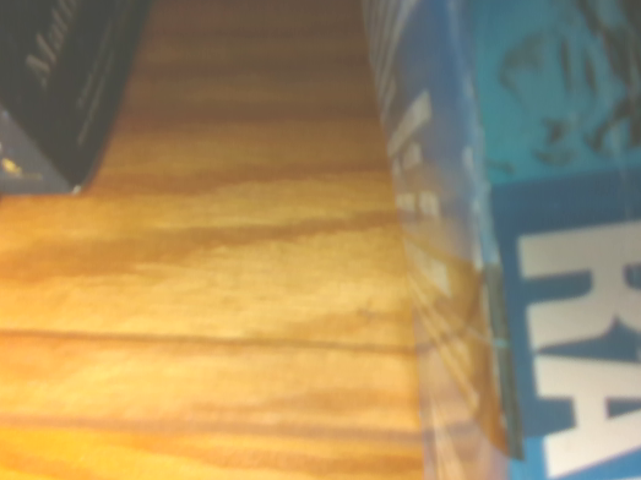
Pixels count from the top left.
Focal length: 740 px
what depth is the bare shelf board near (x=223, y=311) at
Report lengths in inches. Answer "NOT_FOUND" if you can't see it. 6.9
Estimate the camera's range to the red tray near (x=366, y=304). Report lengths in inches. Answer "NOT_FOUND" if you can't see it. NOT_FOUND
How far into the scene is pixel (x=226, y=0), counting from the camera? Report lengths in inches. 7.8
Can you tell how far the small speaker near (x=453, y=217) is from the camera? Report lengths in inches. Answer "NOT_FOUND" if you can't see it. NOT_FOUND
